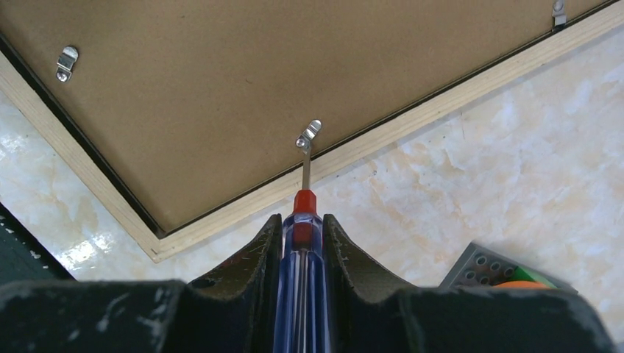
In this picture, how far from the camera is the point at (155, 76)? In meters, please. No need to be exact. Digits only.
0.19
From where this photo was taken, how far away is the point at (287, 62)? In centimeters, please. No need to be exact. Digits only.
20
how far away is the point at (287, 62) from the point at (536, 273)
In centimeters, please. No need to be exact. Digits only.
28
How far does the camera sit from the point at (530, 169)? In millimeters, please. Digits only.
257
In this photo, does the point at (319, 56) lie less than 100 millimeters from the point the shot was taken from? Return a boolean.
false
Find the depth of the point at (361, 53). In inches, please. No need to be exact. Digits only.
8
